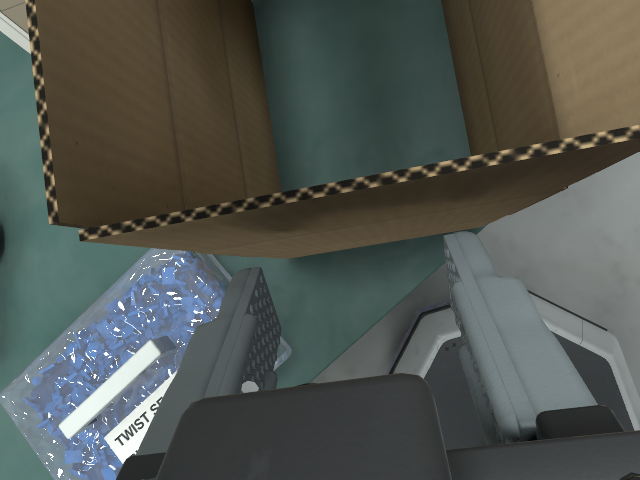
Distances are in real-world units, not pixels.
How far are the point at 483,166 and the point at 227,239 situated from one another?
0.346 ft

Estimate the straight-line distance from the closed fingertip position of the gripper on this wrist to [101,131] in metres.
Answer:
0.105

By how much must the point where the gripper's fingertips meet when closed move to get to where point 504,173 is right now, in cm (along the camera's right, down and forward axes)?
(4.0, -3.5, -2.6)

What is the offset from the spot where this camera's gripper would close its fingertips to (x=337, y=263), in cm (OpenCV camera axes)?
(0.2, 0.5, 23.7)

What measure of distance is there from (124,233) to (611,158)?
14.5 cm

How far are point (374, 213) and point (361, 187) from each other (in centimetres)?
5.3

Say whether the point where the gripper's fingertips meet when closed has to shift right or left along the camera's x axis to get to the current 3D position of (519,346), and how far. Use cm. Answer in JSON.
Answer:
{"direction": "right", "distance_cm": 2.9}

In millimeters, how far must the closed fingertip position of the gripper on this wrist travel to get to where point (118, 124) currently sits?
108

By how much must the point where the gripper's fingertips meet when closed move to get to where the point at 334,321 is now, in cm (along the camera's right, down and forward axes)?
(0.0, 5.5, 23.5)

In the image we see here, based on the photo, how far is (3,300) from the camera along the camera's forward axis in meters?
0.446

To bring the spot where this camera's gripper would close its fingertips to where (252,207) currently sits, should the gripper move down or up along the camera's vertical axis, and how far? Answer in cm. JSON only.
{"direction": "up", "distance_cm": 2.5}

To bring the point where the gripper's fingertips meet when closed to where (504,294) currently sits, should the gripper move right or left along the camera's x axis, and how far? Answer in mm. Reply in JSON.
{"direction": "right", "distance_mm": 32}

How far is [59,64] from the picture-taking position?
145mm

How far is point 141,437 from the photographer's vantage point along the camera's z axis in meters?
0.357

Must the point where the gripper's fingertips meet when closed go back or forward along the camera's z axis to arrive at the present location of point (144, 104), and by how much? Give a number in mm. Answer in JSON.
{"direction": "forward", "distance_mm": 38}

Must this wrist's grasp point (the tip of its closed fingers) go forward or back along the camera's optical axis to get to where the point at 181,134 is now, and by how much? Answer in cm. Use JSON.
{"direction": "forward", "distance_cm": 7.1}

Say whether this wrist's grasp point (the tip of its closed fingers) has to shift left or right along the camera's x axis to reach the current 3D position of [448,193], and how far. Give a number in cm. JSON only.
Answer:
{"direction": "right", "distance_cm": 3.0}

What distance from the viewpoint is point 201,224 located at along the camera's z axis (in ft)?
0.454

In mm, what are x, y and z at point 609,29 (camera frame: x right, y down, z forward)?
(105, -76, 164)

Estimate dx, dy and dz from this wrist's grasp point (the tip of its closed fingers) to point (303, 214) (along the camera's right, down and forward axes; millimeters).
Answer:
(-18, -24, -8)
